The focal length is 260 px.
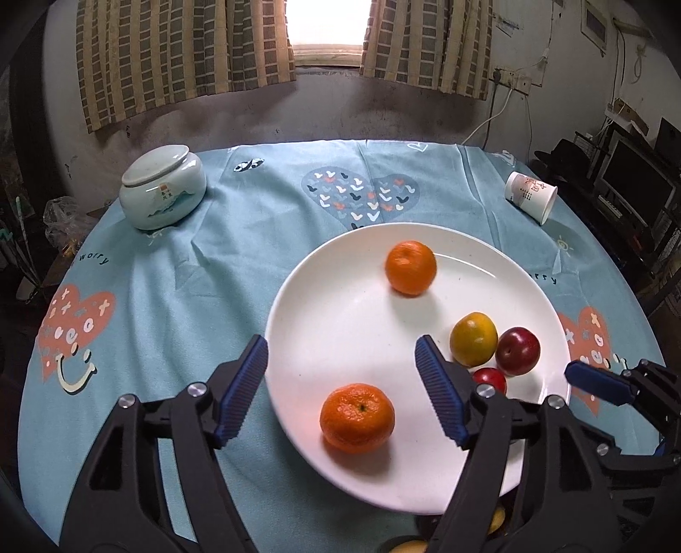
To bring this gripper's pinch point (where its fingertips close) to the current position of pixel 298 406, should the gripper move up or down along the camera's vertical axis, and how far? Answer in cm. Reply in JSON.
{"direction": "down", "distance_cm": 5.2}

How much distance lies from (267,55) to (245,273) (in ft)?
2.454

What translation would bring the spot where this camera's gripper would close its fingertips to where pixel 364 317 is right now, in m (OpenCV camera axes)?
(0.021, 0.006, 0.086)

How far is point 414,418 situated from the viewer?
0.158 meters

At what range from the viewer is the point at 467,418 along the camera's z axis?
0.064 metres

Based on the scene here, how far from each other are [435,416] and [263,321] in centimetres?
15.4

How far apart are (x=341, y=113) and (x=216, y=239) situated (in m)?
0.783

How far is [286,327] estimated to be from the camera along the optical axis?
186 millimetres

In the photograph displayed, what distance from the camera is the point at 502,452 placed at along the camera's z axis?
4.5 cm

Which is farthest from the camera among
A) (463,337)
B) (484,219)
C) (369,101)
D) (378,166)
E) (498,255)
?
(369,101)

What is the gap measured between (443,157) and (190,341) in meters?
0.493

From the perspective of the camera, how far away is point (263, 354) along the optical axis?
0.364 ft

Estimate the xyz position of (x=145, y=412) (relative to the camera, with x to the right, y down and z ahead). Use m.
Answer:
(-0.066, 0.049, 0.060)

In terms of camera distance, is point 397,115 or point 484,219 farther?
point 397,115

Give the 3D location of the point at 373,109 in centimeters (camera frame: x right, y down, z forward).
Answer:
(12.0, -58.6, 82.3)

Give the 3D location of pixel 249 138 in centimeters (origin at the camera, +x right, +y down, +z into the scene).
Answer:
(-33.9, -48.8, 84.9)

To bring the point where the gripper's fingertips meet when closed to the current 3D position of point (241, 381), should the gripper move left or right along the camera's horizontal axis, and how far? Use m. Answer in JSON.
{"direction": "left", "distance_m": 0.035}

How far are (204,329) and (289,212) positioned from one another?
0.569ft

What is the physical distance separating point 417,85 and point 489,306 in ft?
2.422

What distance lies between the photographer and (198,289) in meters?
0.228

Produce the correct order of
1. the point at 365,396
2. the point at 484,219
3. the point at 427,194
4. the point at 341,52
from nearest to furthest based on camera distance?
the point at 365,396, the point at 484,219, the point at 427,194, the point at 341,52

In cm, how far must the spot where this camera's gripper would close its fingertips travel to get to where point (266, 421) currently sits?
9.3

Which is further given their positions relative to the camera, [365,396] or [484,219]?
[484,219]

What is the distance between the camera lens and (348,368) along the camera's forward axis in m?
0.185

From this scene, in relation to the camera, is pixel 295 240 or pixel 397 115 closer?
pixel 295 240

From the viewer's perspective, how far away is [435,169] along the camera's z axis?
41.1 cm

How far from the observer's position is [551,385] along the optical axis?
15.0 cm
